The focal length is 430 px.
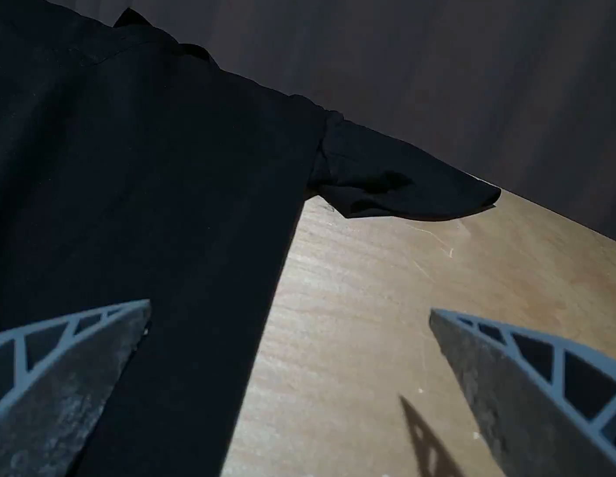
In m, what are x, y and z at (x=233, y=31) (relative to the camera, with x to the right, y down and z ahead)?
(-0.178, -0.493, 0.957)

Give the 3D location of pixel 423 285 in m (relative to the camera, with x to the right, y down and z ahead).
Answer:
(0.056, 0.023, 0.209)

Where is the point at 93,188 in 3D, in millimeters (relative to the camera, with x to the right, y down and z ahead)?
(-87, -19, 165)

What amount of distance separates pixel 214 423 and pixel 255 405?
0.054 ft

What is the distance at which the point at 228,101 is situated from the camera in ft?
0.989

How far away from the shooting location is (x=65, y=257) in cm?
13.3

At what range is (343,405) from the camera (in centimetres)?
13.5

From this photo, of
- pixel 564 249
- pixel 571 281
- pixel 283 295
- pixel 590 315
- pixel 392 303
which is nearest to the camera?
pixel 283 295

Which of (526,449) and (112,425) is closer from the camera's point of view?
(526,449)

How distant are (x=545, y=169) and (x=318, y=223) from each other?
2.894 feet

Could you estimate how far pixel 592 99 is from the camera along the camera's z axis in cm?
82.1

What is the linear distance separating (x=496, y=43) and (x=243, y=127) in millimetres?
804

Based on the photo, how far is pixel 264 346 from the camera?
0.143 meters

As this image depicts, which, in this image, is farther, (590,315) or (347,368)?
(590,315)

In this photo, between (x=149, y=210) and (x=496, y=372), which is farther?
(x=149, y=210)

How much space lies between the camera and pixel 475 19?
0.840 meters

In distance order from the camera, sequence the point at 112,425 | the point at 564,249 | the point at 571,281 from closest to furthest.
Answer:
the point at 112,425
the point at 571,281
the point at 564,249

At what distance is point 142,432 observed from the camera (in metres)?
0.100

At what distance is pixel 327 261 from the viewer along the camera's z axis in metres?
0.198

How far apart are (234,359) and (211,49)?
3.320 ft

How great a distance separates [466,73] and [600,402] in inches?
37.69

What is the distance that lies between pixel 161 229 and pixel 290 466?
0.095 metres

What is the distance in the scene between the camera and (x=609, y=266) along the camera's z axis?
0.327 m
